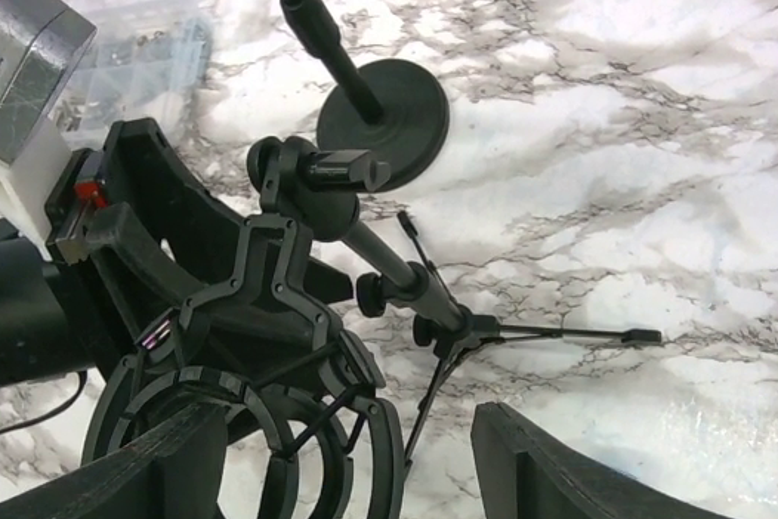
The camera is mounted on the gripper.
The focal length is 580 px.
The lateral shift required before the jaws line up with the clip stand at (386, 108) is 2.0cm right.
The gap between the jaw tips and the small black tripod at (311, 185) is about 6.2cm.
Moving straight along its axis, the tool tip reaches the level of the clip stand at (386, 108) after 34.7cm.
